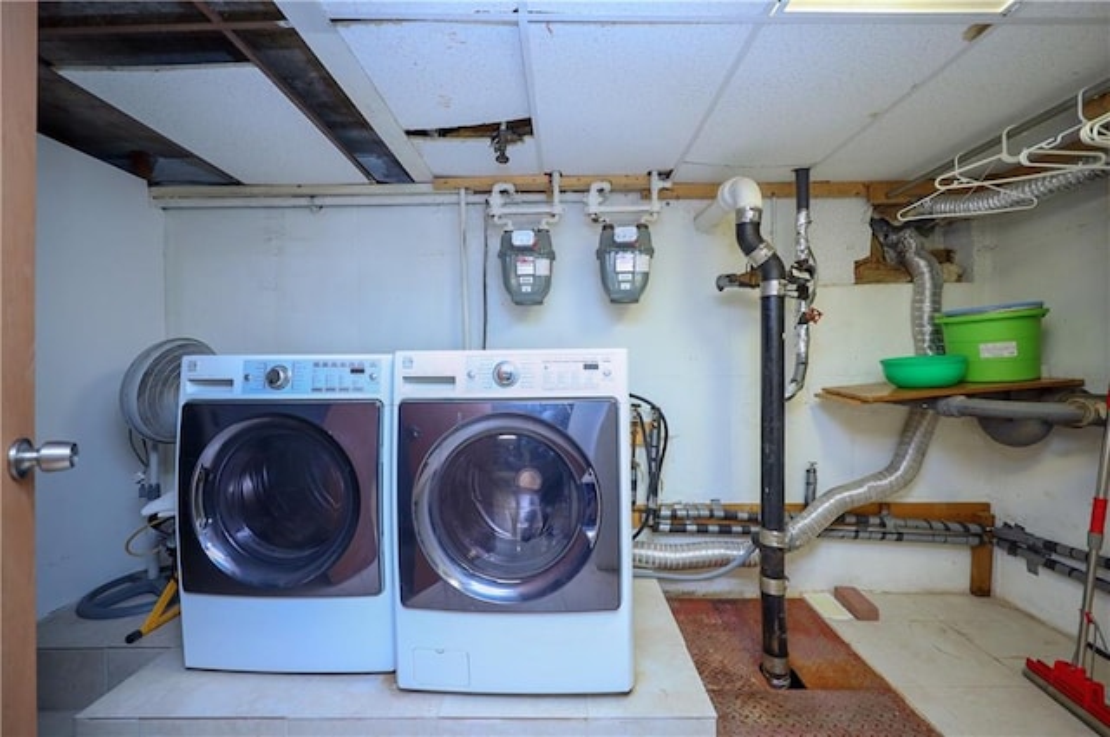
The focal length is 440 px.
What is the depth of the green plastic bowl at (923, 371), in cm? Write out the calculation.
Opposite edges: (882, 372), (967, 371)
Real size: about 34.3 cm
Size in pixels = sqrt((967 - 882)^2 + (372 - 371)^2) = 85 px
Depth = focal length * real size / size in pixels = 440 * 34.3 / 85 = 177.6 cm
